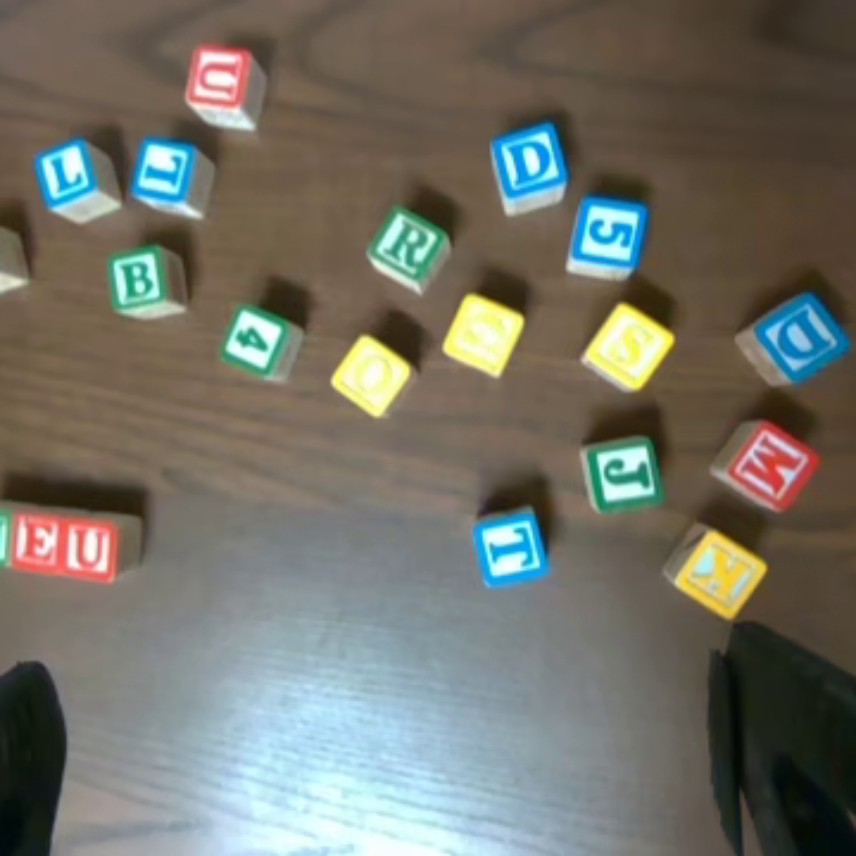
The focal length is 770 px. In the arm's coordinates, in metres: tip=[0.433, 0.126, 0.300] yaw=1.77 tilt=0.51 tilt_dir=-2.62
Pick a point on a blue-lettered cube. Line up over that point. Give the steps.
Blue-lettered cube: pixel (74, 167)
Spot straight below the gripper: (470, 529)
Offset right in the picture ≈ -0.206 m
Offset up in the picture ≈ 0.184 m
Picture right, in the arm's axes = (cos(yaw), sin(yaw)) = (cos(1.77), sin(1.77)) = (-0.198, 0.980)
Picture up, in the arm's axes = (-sin(yaw), cos(yaw)) = (-0.980, -0.198)
Move = offset right × picture right + offset up × picture up = -0.206 × (-0.198, 0.980) + 0.184 × (-0.980, -0.198) = (-0.140, -0.238) m
Goal = tip + move = (0.433, 0.126) + (-0.140, -0.238) = (0.293, -0.112) m
Distance to move = √((-0.140)² + (-0.238)²) = 0.276 m
Already lined up (within 0.02 m)? 0.276 ≥ 0.02, so no
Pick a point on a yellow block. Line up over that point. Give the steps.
Yellow block: pixel (486, 322)
Spot straight below the gripper: (470, 529)
Offset right in the picture ≈ 0.007 m
Offset up in the picture ≈ 0.097 m
Picture right, in the arm's axes = (cos(yaw), sin(yaw)) = (cos(1.77), sin(1.77)) = (-0.198, 0.980)
Picture up, in the arm's axes = (-sin(yaw), cos(yaw)) = (-0.980, -0.198)
Move = offset right × picture right + offset up × picture up = 0.007 × (-0.198, 0.980) + 0.097 × (-0.980, -0.198) = (-0.096, -0.012) m
Goal = tip + move = (0.433, 0.126) + (-0.096, -0.012) = (0.337, 0.114) m
Distance to move = √((-0.096)² + (-0.012)²) = 0.097 m
Already lined up (within 0.02 m)? 0.097 ≥ 0.02, so no
